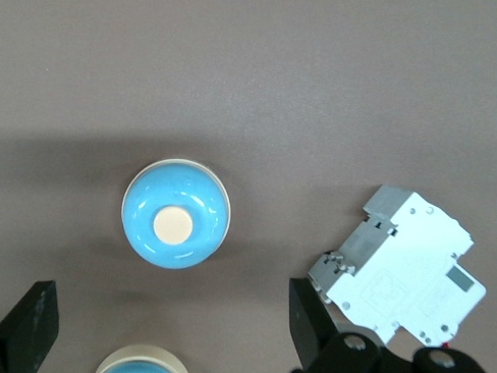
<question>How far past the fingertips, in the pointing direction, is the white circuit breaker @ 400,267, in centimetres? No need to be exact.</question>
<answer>4</answer>
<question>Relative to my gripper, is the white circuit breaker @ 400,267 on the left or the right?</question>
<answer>right</answer>
